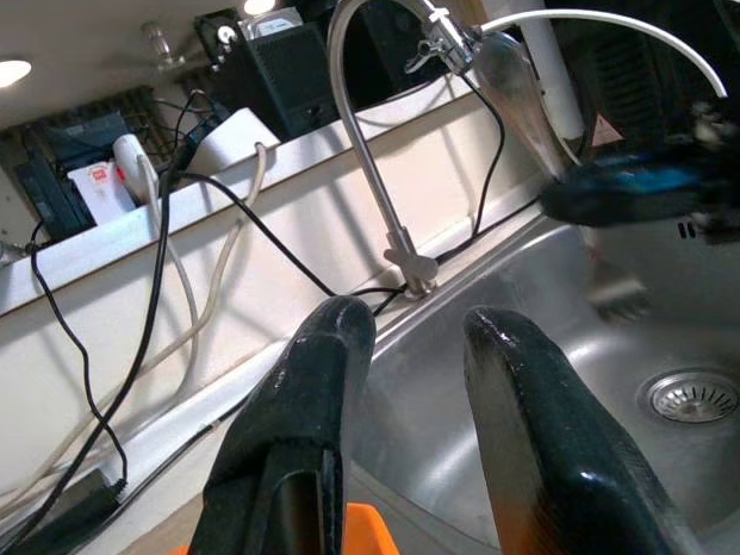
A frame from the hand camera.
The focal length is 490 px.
Q1. How far away from the viewer does the curved faucet located at (359, 138) sit?
A1. 0.568 metres.

Q2. Which of the point at (595, 359) or the point at (154, 469) is the shorter distance from the camera?
A2. The point at (154, 469).

Q3. Is the point at (576, 95) farther from the camera than the point at (654, 381), or is it the other way around?
A3. The point at (576, 95).

Q4. Camera-to-point at (280, 157) range?
A4. 0.559 metres.

Q5. From the camera's point of view, is the point at (249, 347) more than 1 metre away? True or false?
A5. False.

Q6. How far away from the viewer does the point at (250, 279) sit?
A6. 0.572 metres.

Q7. Let me check the distance from the point at (250, 279) to the point at (654, 381).
A7. 0.496 metres.

